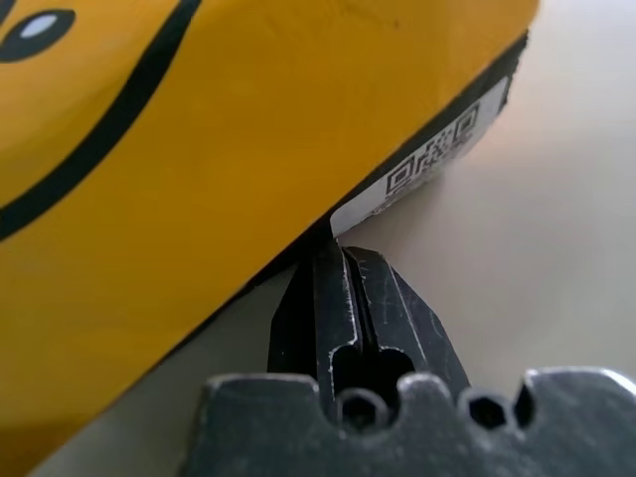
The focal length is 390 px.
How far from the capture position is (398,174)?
0.088 metres

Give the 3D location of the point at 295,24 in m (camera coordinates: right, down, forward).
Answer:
(-0.003, -0.034, 0.061)

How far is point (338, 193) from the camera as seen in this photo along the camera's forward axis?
70 millimetres

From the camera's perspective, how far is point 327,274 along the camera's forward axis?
73 mm

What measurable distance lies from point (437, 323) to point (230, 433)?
0.124ft

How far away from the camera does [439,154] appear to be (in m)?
0.090

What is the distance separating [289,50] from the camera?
0.063 metres

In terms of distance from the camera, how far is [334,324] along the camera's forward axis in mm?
63

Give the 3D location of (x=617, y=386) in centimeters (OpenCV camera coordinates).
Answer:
(4.0, 1.9, 5.0)

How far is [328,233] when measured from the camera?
0.087m

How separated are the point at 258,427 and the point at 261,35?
5.6 centimetres

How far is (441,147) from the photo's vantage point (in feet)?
0.291

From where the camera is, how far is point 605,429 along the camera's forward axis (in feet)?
0.151

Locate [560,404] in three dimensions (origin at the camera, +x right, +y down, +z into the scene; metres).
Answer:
(0.031, 0.021, 0.049)

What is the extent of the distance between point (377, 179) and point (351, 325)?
34 millimetres
